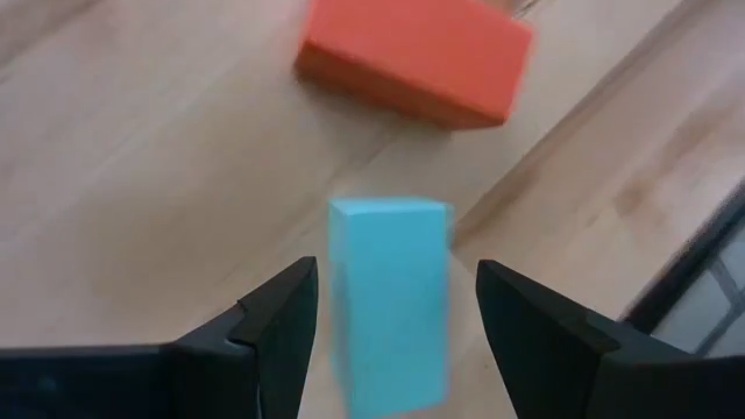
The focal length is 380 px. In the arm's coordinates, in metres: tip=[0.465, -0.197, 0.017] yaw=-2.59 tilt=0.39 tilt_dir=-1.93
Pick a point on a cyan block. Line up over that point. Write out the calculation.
Cyan block: at (390, 296)
Where the gripper would land: (409, 278)
Gap right in the picture ≈ -0.007 m
Gap up in the picture ≈ -0.003 m
Picture right, in the arm's axes = (cos(yaw), sin(yaw)) = (cos(-2.59), sin(-2.59)) = (-0.852, -0.524)
Picture up, in the arm's axes = (-sin(yaw), cos(yaw)) = (0.524, -0.852)
Move = gap right × picture right + gap up × picture up = -0.007 × (-0.852, -0.524) + (-0.003) × (0.524, -0.852) = (0.004, 0.006) m
Target = tip + move = (0.465, -0.197) + (0.004, 0.006) = (0.469, -0.191) m
Distance to move = √(0.004² + 0.006²) = 0.007 m
Lined up before moving (within 0.02 m)? 0.007 < 0.02, so yes
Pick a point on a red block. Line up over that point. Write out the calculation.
Red block: at (414, 58)
Where the gripper would land: (409, 278)
Gap right in the picture ≈ -0.001 m
Gap up in the picture ≈ 0.060 m
Picture right, in the arm's axes = (cos(yaw), sin(yaw)) = (cos(-2.59), sin(-2.59)) = (-0.852, -0.524)
Picture up, in the arm's axes = (-sin(yaw), cos(yaw)) = (0.524, -0.852)
Move = gap right × picture right + gap up × picture up = -0.001 × (-0.852, -0.524) + 0.060 × (0.524, -0.852) = (0.032, -0.051) m
Target = tip + move = (0.465, -0.197) + (0.032, -0.051) = (0.497, -0.248) m
Distance to move = √(0.032² + (-0.051)²) = 0.060 m
Lined up before moving (within 0.02 m)? 0.060 ≥ 0.02, so no
